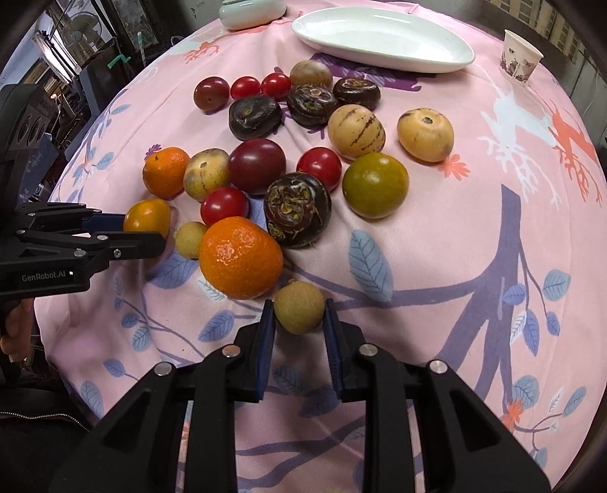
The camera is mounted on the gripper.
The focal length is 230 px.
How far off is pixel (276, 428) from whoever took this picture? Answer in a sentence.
Seen from the camera, pixel (276, 428) lies at a depth of 111 millimeters.

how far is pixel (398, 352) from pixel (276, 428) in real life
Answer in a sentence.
Measured in 3D, the distance from pixel (276, 428) to pixel (398, 352) is 87 millimeters.

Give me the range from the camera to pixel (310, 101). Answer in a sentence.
Pixel (310, 101) has a depth from the camera of 156 millimeters.

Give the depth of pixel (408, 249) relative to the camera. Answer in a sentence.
Pixel (408, 249) appears at a camera distance of 135 millimeters.

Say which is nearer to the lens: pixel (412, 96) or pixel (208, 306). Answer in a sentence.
Of pixel (412, 96) and pixel (208, 306), the camera is closer to pixel (208, 306).

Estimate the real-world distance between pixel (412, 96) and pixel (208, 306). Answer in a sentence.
Pixel (208, 306) lies at a distance from pixel (412, 96) of about 256 millimeters.

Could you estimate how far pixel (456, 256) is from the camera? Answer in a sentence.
The camera sees pixel (456, 256) at a depth of 128 millimeters.

